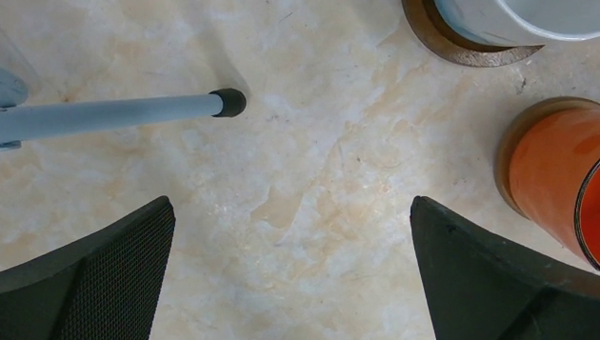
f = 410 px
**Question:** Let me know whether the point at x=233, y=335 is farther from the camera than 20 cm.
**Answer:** yep

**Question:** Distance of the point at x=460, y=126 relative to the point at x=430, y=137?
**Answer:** 2.2 cm

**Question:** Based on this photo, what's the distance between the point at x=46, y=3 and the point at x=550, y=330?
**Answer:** 32.7 cm

